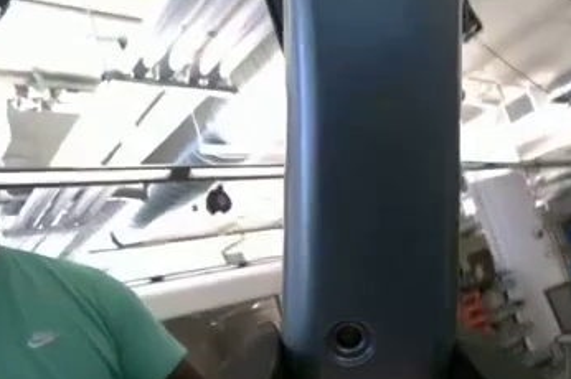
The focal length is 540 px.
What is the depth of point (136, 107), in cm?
302.5
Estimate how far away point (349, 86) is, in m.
0.085
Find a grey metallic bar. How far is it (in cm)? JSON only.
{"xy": [373, 15], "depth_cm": 8.3}
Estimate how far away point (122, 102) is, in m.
2.935
